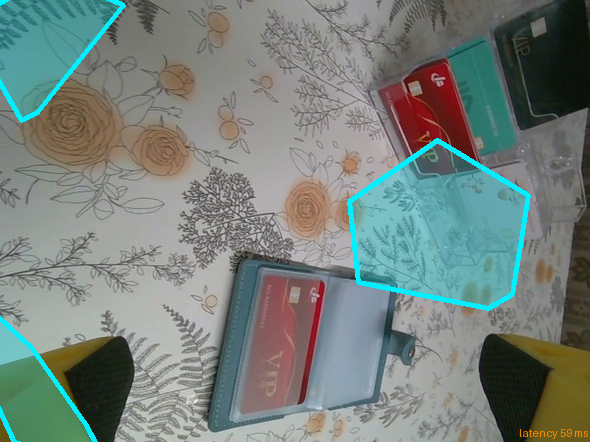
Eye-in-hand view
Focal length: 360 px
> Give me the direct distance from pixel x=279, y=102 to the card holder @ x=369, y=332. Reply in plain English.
~189 millimetres
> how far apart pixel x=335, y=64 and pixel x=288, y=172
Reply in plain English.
Estimated: 91 millimetres.
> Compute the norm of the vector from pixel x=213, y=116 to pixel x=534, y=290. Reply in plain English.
They're about 537 millimetres apart.
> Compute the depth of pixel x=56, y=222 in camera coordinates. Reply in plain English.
The camera is 163 millimetres from pixel x=56, y=222.
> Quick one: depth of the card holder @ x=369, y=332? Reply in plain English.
289 millimetres from the camera.
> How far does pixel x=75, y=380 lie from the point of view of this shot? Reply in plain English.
The depth is 73 millimetres.
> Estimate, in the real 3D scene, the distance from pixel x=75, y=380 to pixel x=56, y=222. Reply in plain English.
Roughly 116 millimetres in a straight line.
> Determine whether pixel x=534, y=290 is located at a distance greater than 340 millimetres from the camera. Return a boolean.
true
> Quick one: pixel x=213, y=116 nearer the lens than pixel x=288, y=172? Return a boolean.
true
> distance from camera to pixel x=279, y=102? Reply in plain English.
It's about 235 millimetres away.
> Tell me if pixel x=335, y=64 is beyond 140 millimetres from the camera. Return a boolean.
true
